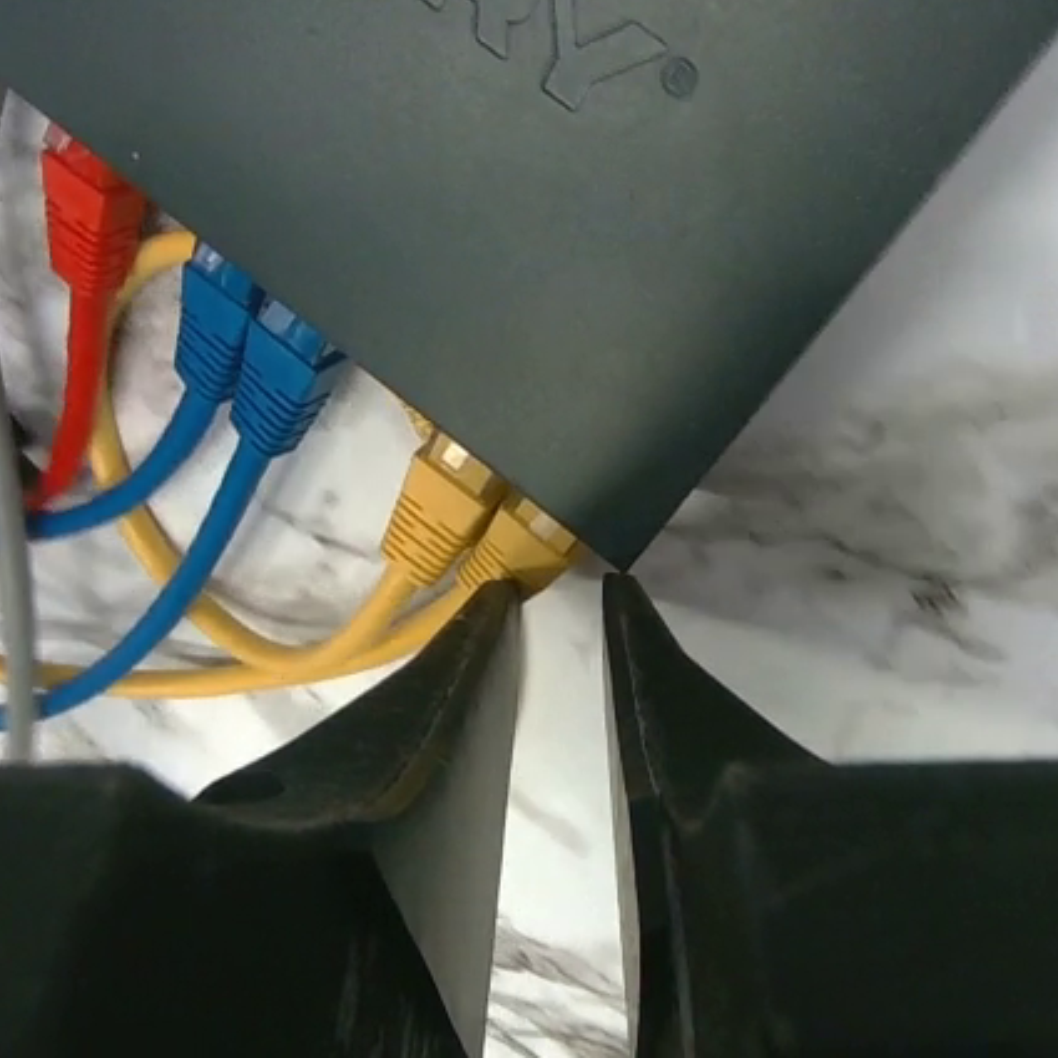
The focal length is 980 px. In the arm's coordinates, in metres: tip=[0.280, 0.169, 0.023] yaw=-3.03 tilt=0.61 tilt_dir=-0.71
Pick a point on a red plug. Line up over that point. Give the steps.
Red plug: pixel (95, 210)
Spot straight below the gripper: (557, 594)
Offset right in the image ≈ -0.072 m
Offset up in the image ≈ 0.054 m
Image right, in the arm's axes = (cos(yaw), sin(yaw)) = (cos(-3.03), sin(-3.03)) = (-0.994, -0.111)
Image up, in the arm's axes = (-sin(yaw), cos(yaw)) = (0.111, -0.994)
Move = offset right × image right + offset up × image up = -0.072 × (-0.994, -0.111) + 0.054 × (0.111, -0.994) = (0.078, -0.046) m
Goal = tip + move = (0.280, 0.169) + (0.078, -0.046) = (0.358, 0.123) m
Length of the move = √(0.078² + (-0.046)²) = 0.091 m
Lined up before the move (within 0.02 m)? 0.091 ≥ 0.02, so no
